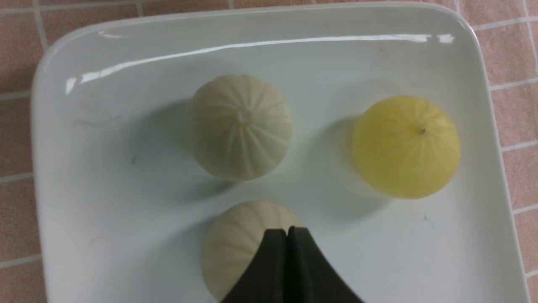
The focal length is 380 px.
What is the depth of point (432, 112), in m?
0.193
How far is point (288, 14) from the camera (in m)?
0.207
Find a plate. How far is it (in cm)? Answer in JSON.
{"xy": [104, 176], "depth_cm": 18.8}
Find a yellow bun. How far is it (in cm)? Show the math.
Position in the image: (406, 147)
Edge pixels: (368, 109), (443, 187)
Span in the image = sqrt((443 - 368)**2 + (187 - 109)**2) = 108 px
Physical span ~ 5.5 cm
Depth = focal length * physical span / span in the image = 380 * 5.5 / 108 = 19.4 cm
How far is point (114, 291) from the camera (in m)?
0.186
